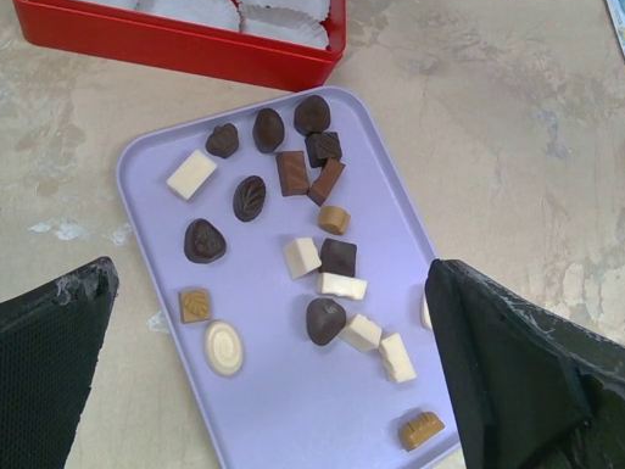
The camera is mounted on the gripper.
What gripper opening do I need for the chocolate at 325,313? Approximately 29 mm
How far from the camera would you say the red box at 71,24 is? Approximately 379 mm
